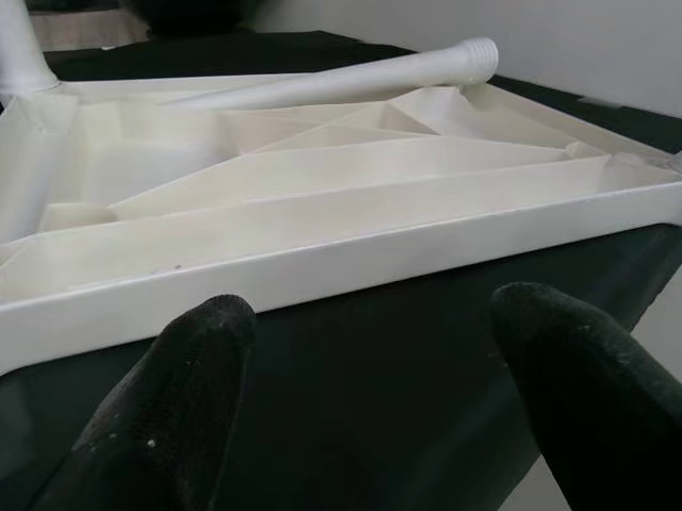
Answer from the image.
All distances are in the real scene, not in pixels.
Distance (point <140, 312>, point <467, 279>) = 154mm
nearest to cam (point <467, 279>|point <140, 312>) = Point <140, 312>
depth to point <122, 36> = 1095mm
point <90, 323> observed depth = 161mm
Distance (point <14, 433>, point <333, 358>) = 111mm
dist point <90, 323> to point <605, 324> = 165mm
